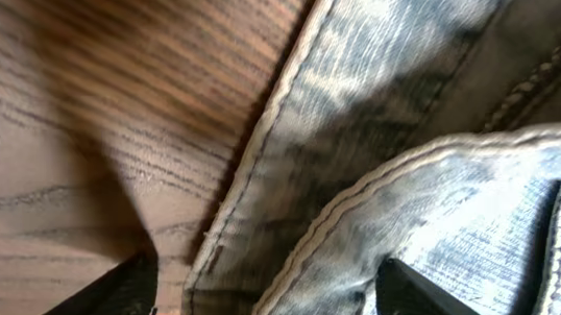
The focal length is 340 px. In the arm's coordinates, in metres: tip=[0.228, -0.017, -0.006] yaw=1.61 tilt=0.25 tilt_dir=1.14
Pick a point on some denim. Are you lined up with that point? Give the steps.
Denim: pixel (445, 52)
Spot straight below the gripper: (266, 271)
Error right in the image ~ 0.042 m
Error up in the image ~ 0.057 m
Image right, in the arm's axes = (cos(yaw), sin(yaw)) = (cos(1.61), sin(1.61)) = (-0.039, 0.999)
Image up, in the arm's axes = (-sin(yaw), cos(yaw)) = (-0.999, -0.039)
Move = error right * image right + error up * image up = 0.042 * (-0.039, 0.999) + 0.057 * (-0.999, -0.039) = (-0.059, 0.040) m
New position = tip + move = (0.228, -0.017) + (-0.059, 0.040) = (0.169, 0.023) m
Distance to move = sqrt((-0.059)**2 + 0.040**2) = 0.071 m
Lined up (within 0.02 m)? 0.071 >= 0.02, so no
